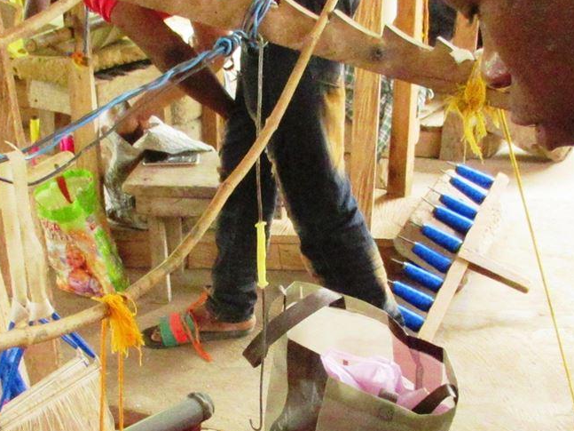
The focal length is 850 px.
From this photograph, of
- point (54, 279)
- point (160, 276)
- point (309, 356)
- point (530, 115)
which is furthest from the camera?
point (54, 279)

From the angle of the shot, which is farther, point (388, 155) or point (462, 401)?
point (388, 155)

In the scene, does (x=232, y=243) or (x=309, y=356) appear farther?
(x=232, y=243)

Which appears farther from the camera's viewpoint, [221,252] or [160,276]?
[221,252]

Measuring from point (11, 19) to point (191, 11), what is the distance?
2.28 m

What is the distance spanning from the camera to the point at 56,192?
11.7 feet

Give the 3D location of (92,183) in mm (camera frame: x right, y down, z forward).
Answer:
(-835, -131, 3662)

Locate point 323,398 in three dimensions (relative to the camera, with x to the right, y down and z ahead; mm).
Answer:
(86, 436, 1991)

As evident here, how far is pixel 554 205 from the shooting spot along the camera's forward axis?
5203 millimetres

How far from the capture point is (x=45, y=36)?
4.23m

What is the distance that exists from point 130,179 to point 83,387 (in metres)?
2.68

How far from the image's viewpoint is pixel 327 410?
199 cm

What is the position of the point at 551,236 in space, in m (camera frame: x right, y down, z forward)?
(1.43, 0.13, 4.69)

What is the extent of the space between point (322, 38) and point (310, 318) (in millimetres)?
701

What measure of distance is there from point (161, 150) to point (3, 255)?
196 cm

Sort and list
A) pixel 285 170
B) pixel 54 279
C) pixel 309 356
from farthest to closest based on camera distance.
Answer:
pixel 54 279
pixel 285 170
pixel 309 356

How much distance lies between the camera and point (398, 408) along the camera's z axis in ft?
6.58

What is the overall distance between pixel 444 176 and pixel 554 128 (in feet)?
12.7

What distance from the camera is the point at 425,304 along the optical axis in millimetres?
3583

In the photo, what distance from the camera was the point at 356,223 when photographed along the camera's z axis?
3.15 metres

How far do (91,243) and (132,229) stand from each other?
565 mm

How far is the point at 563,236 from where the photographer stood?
4673mm

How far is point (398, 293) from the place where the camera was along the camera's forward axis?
3632mm
